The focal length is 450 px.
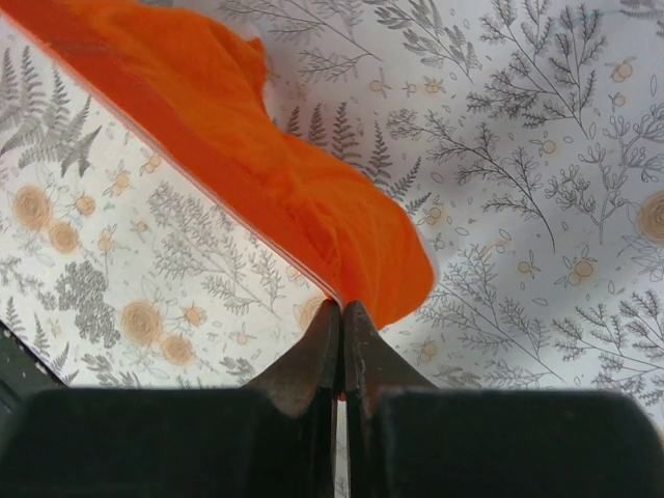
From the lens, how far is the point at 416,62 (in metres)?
0.332

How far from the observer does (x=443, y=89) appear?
0.330 metres

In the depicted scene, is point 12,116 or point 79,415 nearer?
point 79,415

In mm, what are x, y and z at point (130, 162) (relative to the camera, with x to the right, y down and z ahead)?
(-174, -75, 392)

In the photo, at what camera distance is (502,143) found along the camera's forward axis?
0.327 meters

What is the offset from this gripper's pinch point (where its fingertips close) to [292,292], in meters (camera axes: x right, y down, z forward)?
(-0.037, 0.016, 0.228)

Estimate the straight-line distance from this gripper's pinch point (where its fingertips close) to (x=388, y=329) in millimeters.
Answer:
224

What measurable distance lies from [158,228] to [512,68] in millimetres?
312

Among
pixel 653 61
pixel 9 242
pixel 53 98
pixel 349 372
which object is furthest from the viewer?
pixel 9 242

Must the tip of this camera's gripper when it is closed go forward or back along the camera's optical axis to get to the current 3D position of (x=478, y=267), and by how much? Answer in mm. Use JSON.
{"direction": "forward", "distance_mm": 193}

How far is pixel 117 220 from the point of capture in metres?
0.402

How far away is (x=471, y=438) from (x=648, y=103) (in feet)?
1.191

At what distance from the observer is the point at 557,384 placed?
1.119 feet

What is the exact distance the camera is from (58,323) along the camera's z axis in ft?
1.412

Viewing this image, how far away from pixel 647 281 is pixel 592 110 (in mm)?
131

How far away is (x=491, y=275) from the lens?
1.119ft

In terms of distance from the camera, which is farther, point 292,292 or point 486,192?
point 292,292

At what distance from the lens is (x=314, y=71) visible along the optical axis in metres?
0.348

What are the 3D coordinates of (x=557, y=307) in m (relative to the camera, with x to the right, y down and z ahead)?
(0.171, 0.045, 0.334)

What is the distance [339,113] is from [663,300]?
0.912 feet

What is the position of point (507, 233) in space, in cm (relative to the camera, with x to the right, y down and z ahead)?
(13.3, -1.1, 33.4)

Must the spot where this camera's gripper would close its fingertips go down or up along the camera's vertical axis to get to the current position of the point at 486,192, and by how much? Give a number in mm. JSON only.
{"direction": "up", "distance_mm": 62}

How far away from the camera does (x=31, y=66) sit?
39.9 centimetres

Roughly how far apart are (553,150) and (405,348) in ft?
0.615

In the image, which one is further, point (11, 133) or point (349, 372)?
point (11, 133)

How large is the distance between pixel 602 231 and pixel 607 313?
6.2cm

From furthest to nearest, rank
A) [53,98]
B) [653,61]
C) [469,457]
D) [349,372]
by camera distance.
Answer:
[53,98] → [653,61] → [349,372] → [469,457]
